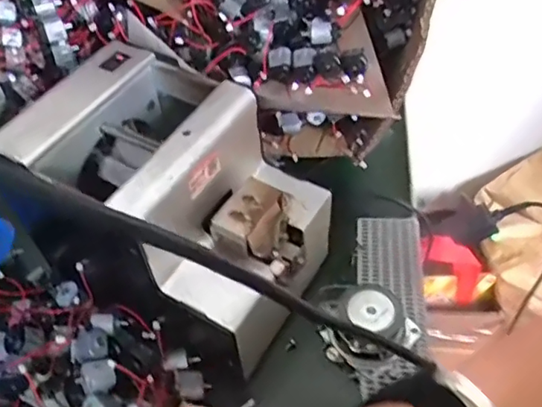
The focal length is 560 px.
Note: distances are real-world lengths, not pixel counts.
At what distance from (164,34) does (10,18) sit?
129mm

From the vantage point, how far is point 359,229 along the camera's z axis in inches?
18.06

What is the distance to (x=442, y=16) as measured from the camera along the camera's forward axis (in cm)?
115.4

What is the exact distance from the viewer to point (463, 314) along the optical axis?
0.869 m

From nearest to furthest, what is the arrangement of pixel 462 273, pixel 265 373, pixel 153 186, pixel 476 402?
pixel 476 402 < pixel 153 186 < pixel 265 373 < pixel 462 273

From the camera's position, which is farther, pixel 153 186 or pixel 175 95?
pixel 175 95

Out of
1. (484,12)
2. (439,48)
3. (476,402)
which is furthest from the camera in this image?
(439,48)

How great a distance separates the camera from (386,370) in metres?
0.381

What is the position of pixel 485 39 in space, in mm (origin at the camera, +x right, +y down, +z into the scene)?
(430, -329, 1129)

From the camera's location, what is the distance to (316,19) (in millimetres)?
438

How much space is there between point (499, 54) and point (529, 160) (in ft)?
0.915

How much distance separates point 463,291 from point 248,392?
60.5 centimetres

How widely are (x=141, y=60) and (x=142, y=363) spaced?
8.09 inches

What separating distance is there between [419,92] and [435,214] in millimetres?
482

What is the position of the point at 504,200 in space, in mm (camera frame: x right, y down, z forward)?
(406, -5, 981)

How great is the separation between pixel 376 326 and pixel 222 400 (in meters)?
0.115

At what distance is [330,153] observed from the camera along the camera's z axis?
487 millimetres

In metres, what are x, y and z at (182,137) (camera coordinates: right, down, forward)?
(-0.053, -0.039, 0.329)

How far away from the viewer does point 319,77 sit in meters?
0.433

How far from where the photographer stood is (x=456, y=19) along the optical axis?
1131 mm

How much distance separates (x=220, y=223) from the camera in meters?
0.338

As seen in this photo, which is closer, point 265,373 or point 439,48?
point 265,373

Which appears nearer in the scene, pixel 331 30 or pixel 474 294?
pixel 331 30
